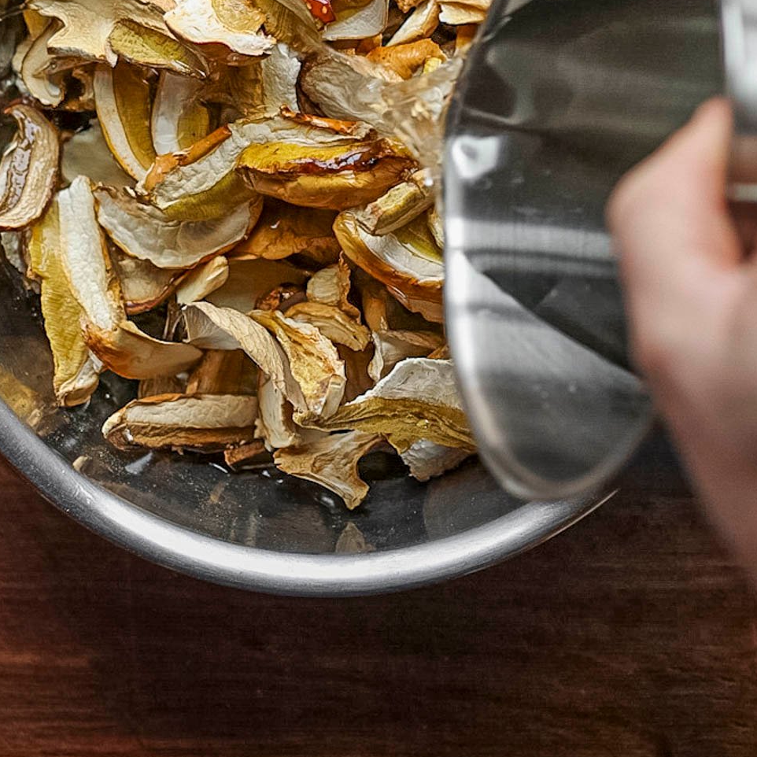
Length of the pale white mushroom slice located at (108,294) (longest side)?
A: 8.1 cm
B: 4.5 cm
B

